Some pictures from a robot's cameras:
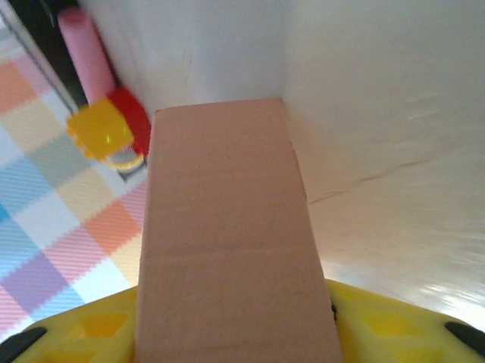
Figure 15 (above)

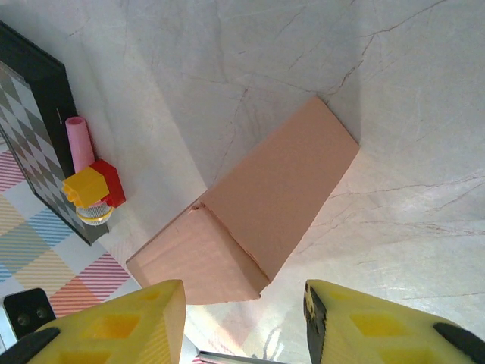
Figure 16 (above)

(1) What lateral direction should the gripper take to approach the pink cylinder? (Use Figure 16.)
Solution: left
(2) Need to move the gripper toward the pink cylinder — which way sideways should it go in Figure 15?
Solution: left
